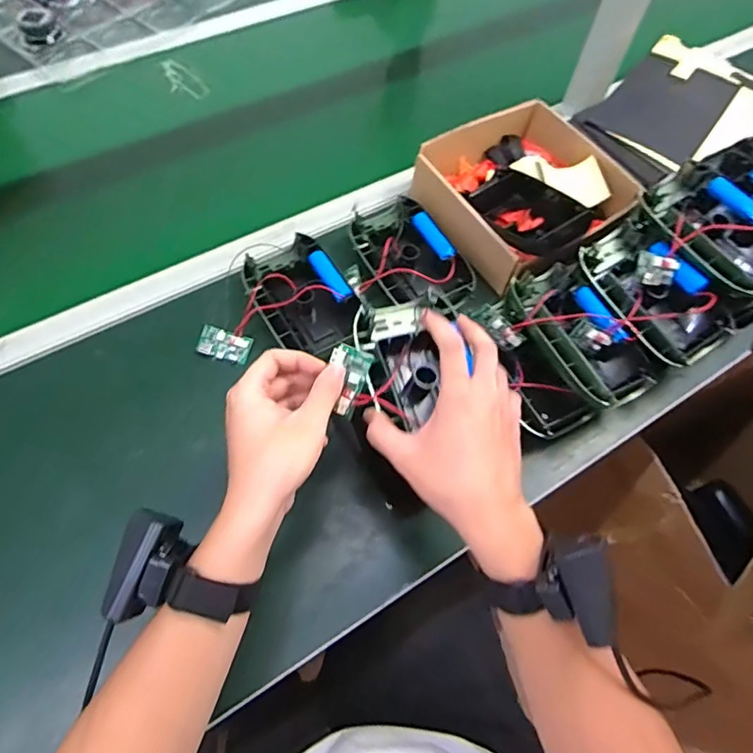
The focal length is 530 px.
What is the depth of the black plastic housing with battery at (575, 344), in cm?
53.7
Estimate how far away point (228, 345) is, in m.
0.573
